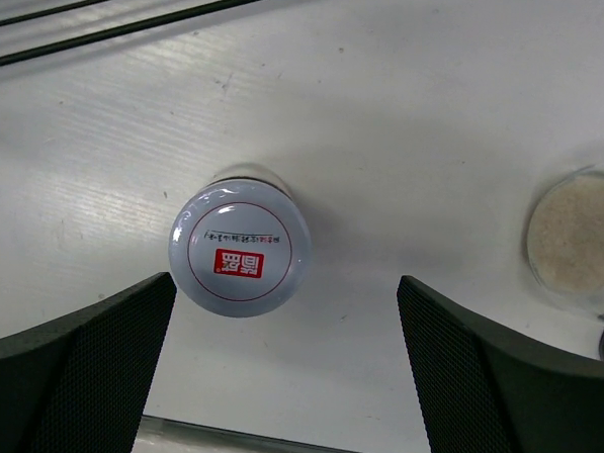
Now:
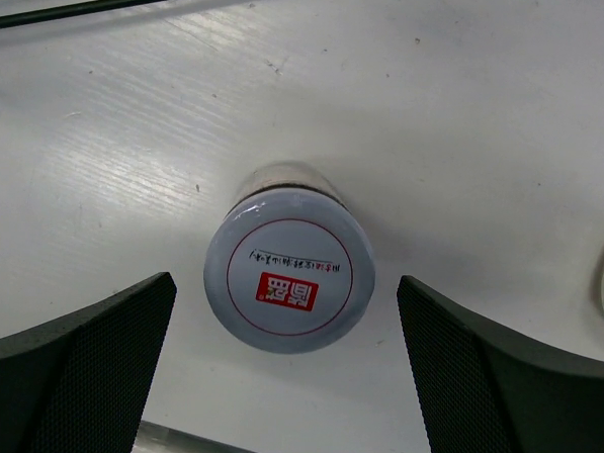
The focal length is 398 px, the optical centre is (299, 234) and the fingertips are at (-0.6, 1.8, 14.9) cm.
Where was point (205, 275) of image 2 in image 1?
[170, 256]
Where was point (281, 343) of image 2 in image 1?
[240, 308]
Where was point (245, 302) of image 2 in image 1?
[205, 276]
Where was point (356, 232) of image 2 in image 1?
[290, 208]
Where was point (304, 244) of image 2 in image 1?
[248, 222]
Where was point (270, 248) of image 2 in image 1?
[220, 228]
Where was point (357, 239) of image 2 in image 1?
[291, 214]
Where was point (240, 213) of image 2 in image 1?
[193, 202]
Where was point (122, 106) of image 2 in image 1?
[92, 129]
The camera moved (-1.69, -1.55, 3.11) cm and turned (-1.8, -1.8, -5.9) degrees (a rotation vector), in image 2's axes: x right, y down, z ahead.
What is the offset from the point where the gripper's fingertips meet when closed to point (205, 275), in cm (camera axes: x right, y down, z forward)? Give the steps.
In image 1: (170, 256)
Lens distortion: small
With the camera's turn undone = (170, 256) rotated by (1.8, 1.8, 5.9) degrees = (183, 231)
Shift in y = 231 − 275 = -44 px
Pixels from centre = 231 − 234 = -3 px
Depth = (focal length × move down − pixels from centre × move ahead) ÷ shift = (398 × (-1.55) − (-3) × 3.11) ÷ (-44) = (-616.9 − (-9.33)) ÷ (-44) = -607.57 ÷ (-44) = 13.8 cm
Right of the camera = (x − centre x) × depth ÷ focal length = (205 − 299) × 13.8 ÷ 398 = -3.3 cm
Down from the camera = (y − centre y) × depth ÷ focal length = (275 − 234) × 13.8 ÷ 398 = 1.4 cm
Offset = (right, down, depth) − fingertips = (-3.3, 1.4, 13.8) − (-0.6, 1.8, 14.9) = (-2.7, -0.4, -1.1) cm
Between the fingers? maybe
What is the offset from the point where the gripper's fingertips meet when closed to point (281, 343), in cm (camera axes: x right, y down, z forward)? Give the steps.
In image 1: (240, 308)
Lens distortion: small
With the camera's turn undone = (240, 308) rotated by (1.8, 1.8, 5.9) degrees = (246, 289)
Shift in y = 289 − 343 = -54 px
Pixels from centre = 289 − 234 = 55 px
Depth = (focal length × move down − pixels from centre × move ahead) ÷ shift = (398 × (-1.55) − 55 × 3.11) ÷ (-54) = (-616.9 − 171.05) ÷ (-54) = -787.95 ÷ (-54) = 14.6 cm
Right of the camera = (x − centre x) × depth ÷ focal length = (281 − 299) × 14.6 ÷ 398 = -0.7 cm
Down from the camera = (y − centre y) × depth ÷ focal length = (343 − 234) × 14.6 ÷ 398 = 4.0 cm
Offset = (right, down, depth) − fingertips = (-0.7, 4.0, 14.6) − (-0.6, 1.8, 14.9) = (-0.1, 2.2, -0.3) cm
Between the fingers? maybe
